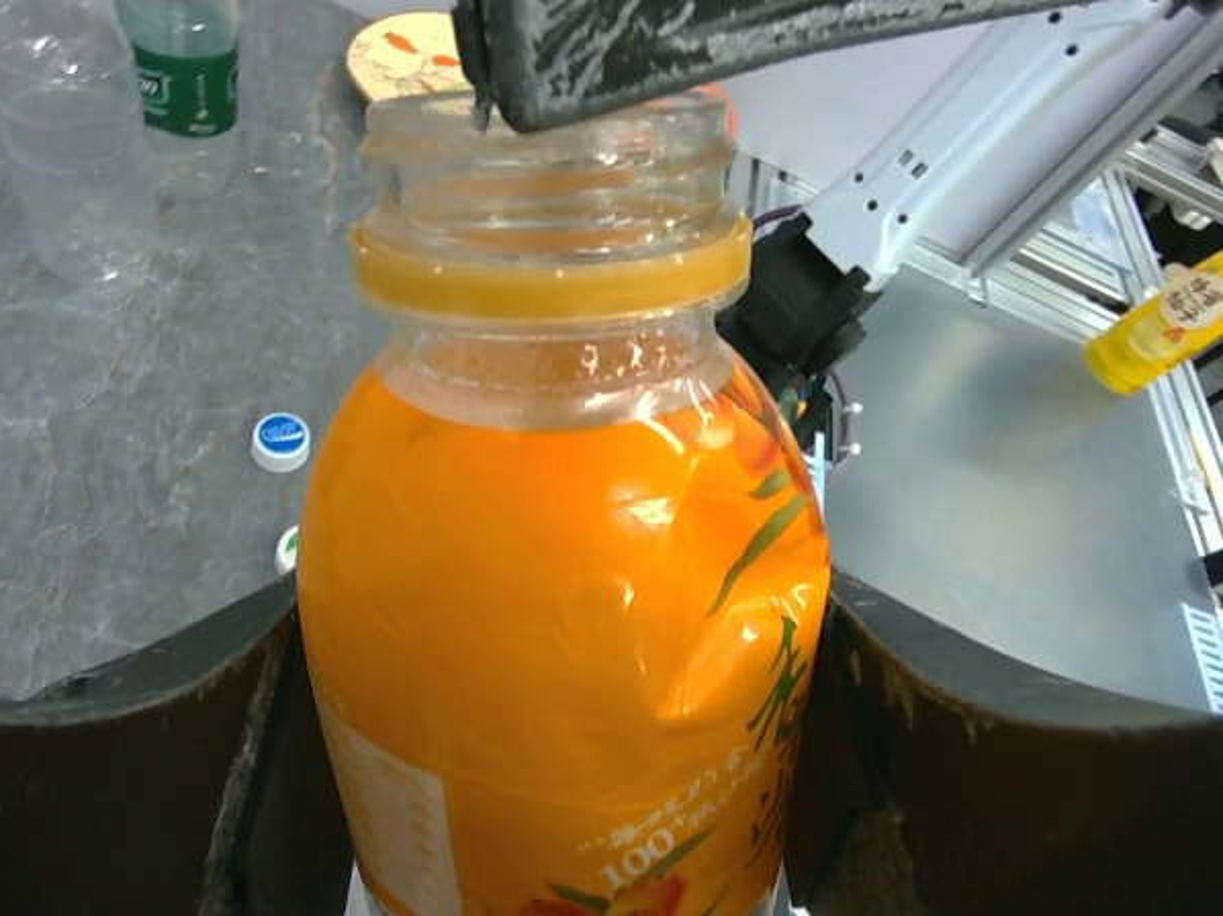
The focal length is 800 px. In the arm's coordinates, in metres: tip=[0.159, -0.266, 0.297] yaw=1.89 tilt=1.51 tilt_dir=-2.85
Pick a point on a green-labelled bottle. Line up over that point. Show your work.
Green-labelled bottle: pixel (185, 58)
Going straight down, the gripper lands at: (571, 527)
Error right in the picture ~ -0.171 m
Error up in the picture ~ 0.349 m
Picture right, in the arm's axes = (cos(yaw), sin(yaw)) = (cos(1.89), sin(1.89)) = (-0.314, 0.949)
Picture up, in the arm's axes = (-sin(yaw), cos(yaw)) = (-0.949, -0.314)
Move = error right * picture right + error up * picture up = -0.171 * (-0.314, 0.949) + 0.349 * (-0.949, -0.314) = (-0.278, -0.272) m
Goal = tip + move = (0.159, -0.266) + (-0.278, -0.272) = (-0.119, -0.538) m
Length of the move = sqrt((-0.278)**2 + (-0.272)**2) = 0.389 m
Lined up already (within 0.02 m)? 0.389 >= 0.02, so no
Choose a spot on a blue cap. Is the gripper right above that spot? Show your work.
Blue cap: pixel (283, 440)
Going straight down, the gripper lands at: (571, 527)
Error right in the picture ~ -0.082 m
Error up in the picture ~ 0.180 m
Picture right, in the arm's axes = (cos(yaw), sin(yaw)) = (cos(1.89), sin(1.89)) = (-0.314, 0.949)
Picture up, in the arm's axes = (-sin(yaw), cos(yaw)) = (-0.949, -0.314)
Move = error right * picture right + error up * picture up = -0.082 * (-0.314, 0.949) + 0.180 * (-0.949, -0.314) = (-0.145, -0.134) m
Goal = tip + move = (0.159, -0.266) + (-0.145, -0.134) = (0.014, -0.400) m
Length of the move = sqrt((-0.145)**2 + (-0.134)**2) = 0.197 m
Lined up (within 0.02 m)? 0.197 >= 0.02, so no
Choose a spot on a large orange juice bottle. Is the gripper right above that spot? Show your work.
Large orange juice bottle: pixel (549, 546)
Going straight down, the gripper lands at: (571, 527)
Error right in the picture ~ -0.022 m
Error up in the picture ~ -0.037 m
Picture right, in the arm's axes = (cos(yaw), sin(yaw)) = (cos(1.89), sin(1.89)) = (-0.314, 0.949)
Picture up, in the arm's axes = (-sin(yaw), cos(yaw)) = (-0.949, -0.314)
Move = error right * picture right + error up * picture up = -0.022 * (-0.314, 0.949) + (-0.037) * (-0.949, -0.314) = (0.042, -0.009) m
Goal = tip + move = (0.159, -0.266) + (0.042, -0.009) = (0.201, -0.275) m
Length of the move = sqrt(0.042**2 + (-0.009)**2) = 0.043 m
Lined up (within 0.02 m)? 0.043 >= 0.02, so no
